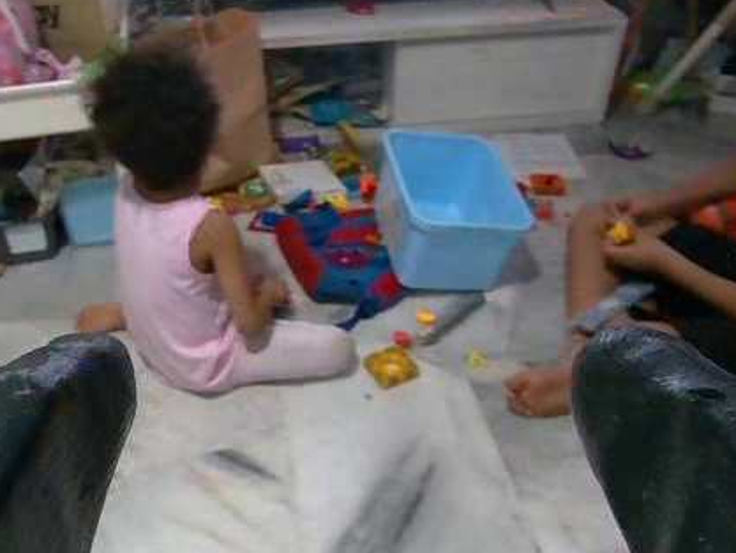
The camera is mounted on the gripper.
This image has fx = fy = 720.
[request] How far do you reckon point x=161, y=433 is from point x=318, y=370?
Options: 27.5 centimeters | 49.6 centimeters
[reply] 27.5 centimeters
[request] How far do you reckon point x=652, y=304 is from point x=119, y=440?
Options: 124.0 centimeters | 57.9 centimeters
[reply] 124.0 centimeters
[request] For point x=119, y=440 and point x=652, y=304, which is farther from the camera?
Options: point x=652, y=304 | point x=119, y=440
[reply] point x=652, y=304
[request] Say the depth of point x=318, y=370.
Options: 118.7 centimeters | 197.3 centimeters
[reply] 118.7 centimeters
